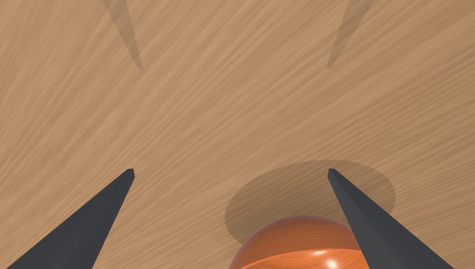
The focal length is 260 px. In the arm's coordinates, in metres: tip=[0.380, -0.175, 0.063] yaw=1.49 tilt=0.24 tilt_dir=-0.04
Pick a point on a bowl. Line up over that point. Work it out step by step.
Bowl: at (301, 241)
Going straight down, the gripper lands at: (231, 116)
Gap right in the picture ≈ 0.051 m
Gap up in the picture ≈ -0.079 m
Picture right, in the arm's axes = (cos(yaw), sin(yaw)) = (cos(1.49), sin(1.49)) = (0.081, 0.997)
Picture up, in the arm's axes = (-sin(yaw), cos(yaw)) = (-0.997, 0.081)
Move = gap right · picture right + gap up · picture up = 0.051 · (0.081, 0.997) + (-0.079) · (-0.997, 0.081) = (0.083, 0.044) m
Target = tip + move = (0.380, -0.175) + (0.083, 0.044) = (0.463, -0.131) m
Distance to move = √(0.083² + 0.044²) = 0.094 m
Lined up before the move (within 0.02 m)? 0.094 ≥ 0.02, so no
